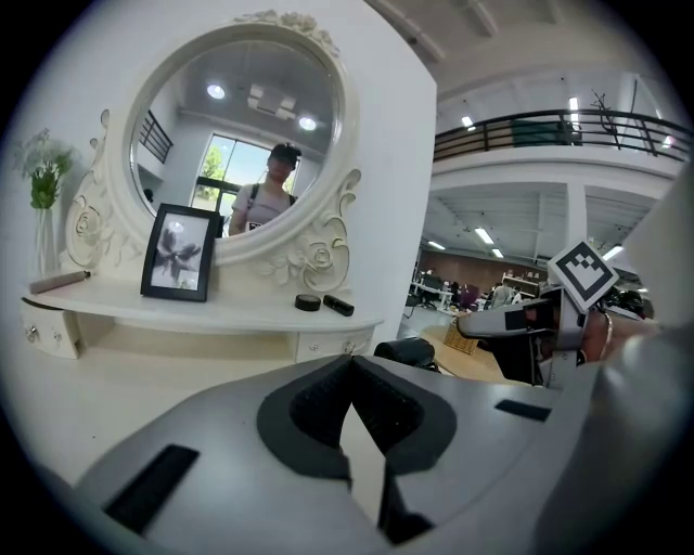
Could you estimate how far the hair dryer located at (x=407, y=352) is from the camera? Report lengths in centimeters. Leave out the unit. 26.3
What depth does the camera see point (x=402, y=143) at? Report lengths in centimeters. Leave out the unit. 47.3
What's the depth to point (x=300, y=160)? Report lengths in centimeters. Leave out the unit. 31.2
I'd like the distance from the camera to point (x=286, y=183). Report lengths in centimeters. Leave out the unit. 30.8
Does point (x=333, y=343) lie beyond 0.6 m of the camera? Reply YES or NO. NO
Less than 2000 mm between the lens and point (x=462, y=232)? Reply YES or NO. NO
